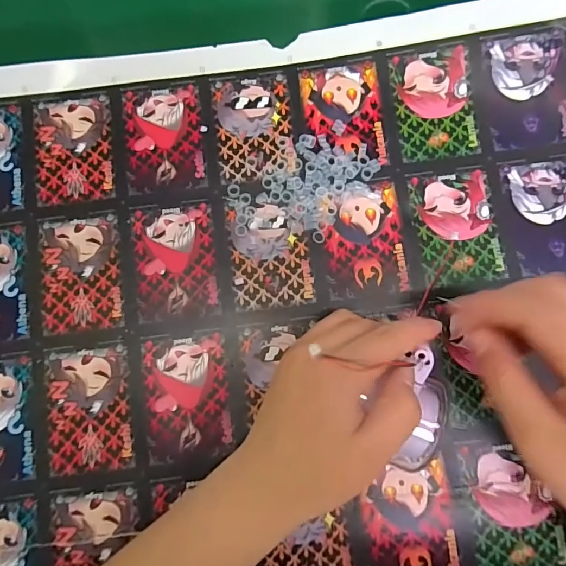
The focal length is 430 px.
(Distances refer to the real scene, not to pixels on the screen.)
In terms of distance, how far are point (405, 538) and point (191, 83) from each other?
0.343 m

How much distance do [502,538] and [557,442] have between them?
0.124 metres

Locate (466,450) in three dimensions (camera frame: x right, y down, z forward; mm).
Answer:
(118, 107, 295)

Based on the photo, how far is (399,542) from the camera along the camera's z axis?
0.946ft

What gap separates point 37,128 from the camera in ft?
1.012

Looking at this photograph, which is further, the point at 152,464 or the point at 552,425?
the point at 152,464

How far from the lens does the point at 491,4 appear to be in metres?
0.301

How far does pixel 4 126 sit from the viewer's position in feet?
1.015

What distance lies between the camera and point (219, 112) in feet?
1.021

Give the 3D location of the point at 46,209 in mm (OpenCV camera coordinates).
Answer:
(-172, -55, 305)

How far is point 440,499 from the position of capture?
0.291m

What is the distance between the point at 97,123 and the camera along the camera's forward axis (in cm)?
30.9

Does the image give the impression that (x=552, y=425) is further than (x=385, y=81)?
No

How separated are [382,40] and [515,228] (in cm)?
16.8

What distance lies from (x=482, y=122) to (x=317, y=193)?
133 mm

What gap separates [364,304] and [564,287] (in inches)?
4.80

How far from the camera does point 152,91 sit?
31.0 centimetres

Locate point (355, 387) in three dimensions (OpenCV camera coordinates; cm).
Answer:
(3.5, 5.1, 22.2)

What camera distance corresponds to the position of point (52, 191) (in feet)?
1.002

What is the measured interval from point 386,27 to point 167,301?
25.7 centimetres
